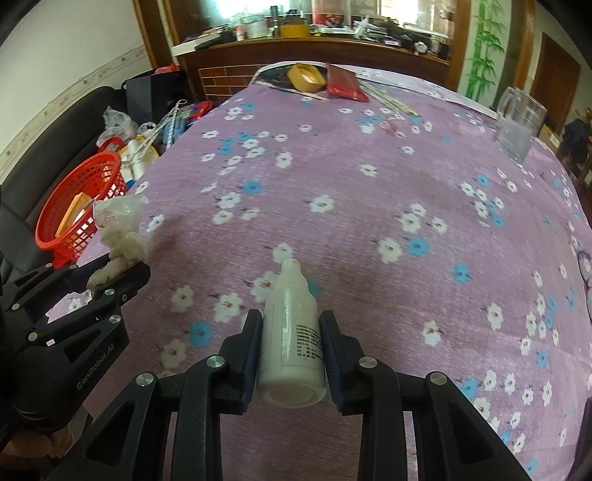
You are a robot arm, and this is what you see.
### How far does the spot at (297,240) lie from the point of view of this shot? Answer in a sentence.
From the viewpoint of this photo, the spot at (297,240) is 21.6 cm away.

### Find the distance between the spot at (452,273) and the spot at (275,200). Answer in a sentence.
The spot at (275,200) lies at a distance from the spot at (452,273) of about 19.2 cm.

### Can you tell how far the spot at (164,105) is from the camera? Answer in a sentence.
The range from the camera to the spot at (164,105) is 91.4 cm.

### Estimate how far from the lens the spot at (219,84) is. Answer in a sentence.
Measured from the camera, the spot at (219,84) is 91.5 cm away.

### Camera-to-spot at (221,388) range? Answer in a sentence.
The camera is separated from the spot at (221,388) by 6.2 cm.

